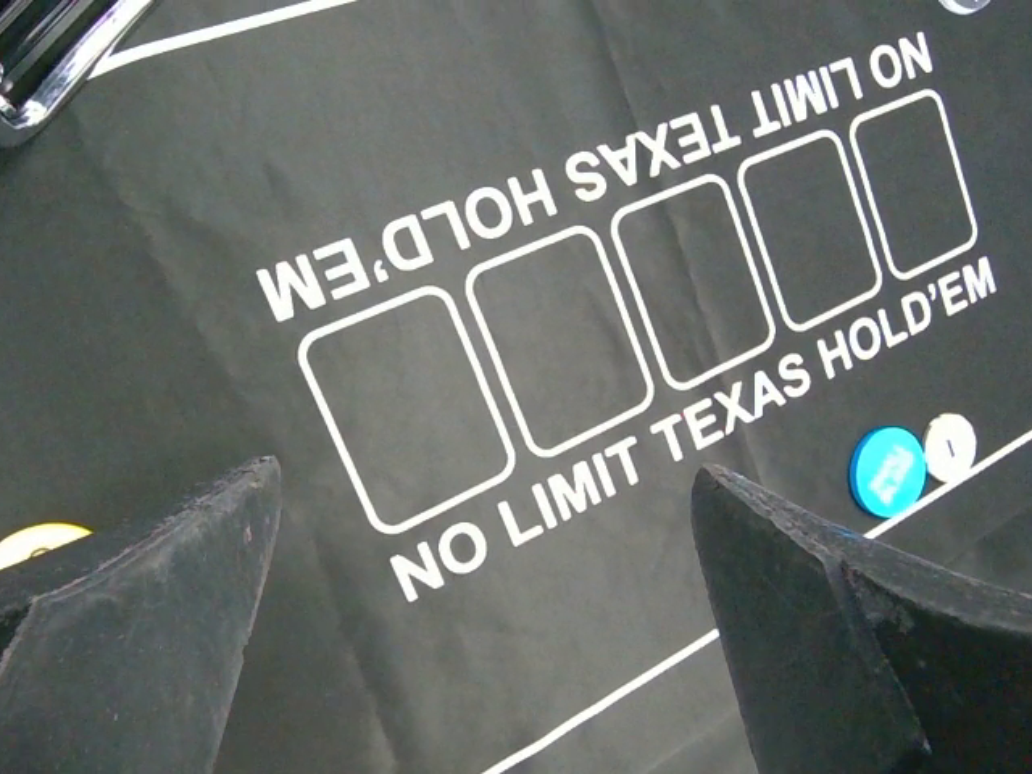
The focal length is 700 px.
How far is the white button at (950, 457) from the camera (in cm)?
41.4
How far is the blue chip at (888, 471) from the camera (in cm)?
38.9
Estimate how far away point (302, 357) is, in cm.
29.1
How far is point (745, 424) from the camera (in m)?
0.360
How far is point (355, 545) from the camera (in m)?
0.300
